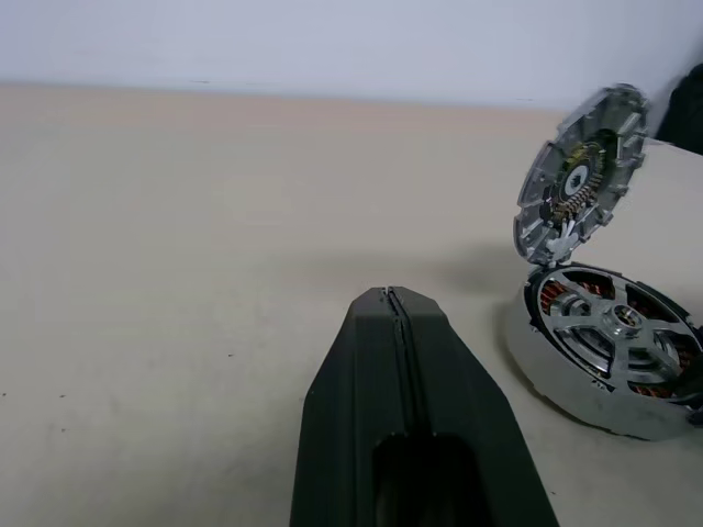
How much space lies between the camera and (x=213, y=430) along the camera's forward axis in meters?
0.154

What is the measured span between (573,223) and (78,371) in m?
0.237

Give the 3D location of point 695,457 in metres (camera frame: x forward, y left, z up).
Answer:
(0.178, -0.146, -0.081)

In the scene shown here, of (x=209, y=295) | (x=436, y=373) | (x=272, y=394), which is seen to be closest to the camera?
(x=436, y=373)

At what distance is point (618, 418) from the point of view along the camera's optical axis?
17.1cm

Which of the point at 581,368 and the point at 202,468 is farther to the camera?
the point at 581,368

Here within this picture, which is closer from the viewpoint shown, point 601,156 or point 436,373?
point 436,373

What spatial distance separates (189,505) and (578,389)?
15.1 centimetres

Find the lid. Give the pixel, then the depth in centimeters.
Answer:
(580, 174), 20.3 centimeters

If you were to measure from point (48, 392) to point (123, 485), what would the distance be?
5.0 cm

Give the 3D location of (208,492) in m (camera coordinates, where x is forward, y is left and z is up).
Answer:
(0.135, 0.044, -0.071)

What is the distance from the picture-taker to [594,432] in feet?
0.591

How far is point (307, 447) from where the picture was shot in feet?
0.197

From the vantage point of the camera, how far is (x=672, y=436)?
0.570ft

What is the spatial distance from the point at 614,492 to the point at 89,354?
20.9 centimetres

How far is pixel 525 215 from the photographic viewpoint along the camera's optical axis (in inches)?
7.89

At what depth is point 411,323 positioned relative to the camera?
7.5cm

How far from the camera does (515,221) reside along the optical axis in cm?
20.1
